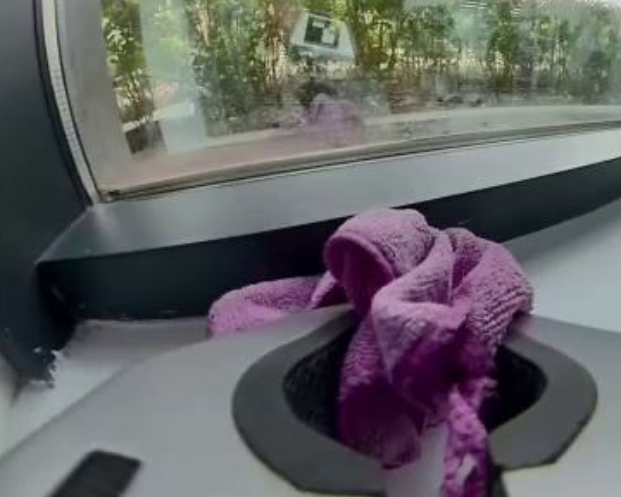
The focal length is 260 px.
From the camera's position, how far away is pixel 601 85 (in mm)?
137

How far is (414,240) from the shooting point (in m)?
0.085

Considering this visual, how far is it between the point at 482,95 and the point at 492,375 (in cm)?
22.3

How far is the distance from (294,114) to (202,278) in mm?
129

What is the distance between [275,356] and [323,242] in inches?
2.92

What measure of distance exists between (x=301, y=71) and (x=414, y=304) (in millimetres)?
178

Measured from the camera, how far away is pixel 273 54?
0.526ft

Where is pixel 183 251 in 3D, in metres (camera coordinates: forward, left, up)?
(0.146, 0.068, -0.003)

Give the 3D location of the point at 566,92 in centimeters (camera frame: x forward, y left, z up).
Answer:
(15.2, -26.8, 15.8)

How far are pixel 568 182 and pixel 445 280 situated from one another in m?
0.165

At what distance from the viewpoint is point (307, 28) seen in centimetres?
14.9

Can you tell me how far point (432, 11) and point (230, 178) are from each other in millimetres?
206

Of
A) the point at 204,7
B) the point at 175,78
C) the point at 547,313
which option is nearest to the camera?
the point at 547,313

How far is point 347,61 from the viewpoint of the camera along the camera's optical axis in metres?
0.161

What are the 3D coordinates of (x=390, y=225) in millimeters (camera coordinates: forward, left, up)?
(87, -27, 7)

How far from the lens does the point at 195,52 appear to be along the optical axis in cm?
16.0

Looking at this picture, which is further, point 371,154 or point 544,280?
point 371,154

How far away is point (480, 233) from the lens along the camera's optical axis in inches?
5.80

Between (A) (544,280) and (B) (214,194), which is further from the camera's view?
(B) (214,194)

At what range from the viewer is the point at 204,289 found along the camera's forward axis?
160 mm

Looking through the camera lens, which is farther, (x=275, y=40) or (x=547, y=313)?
(x=275, y=40)

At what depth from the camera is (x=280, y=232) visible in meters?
0.141

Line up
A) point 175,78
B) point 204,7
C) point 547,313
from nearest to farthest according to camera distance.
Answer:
point 547,313 → point 204,7 → point 175,78
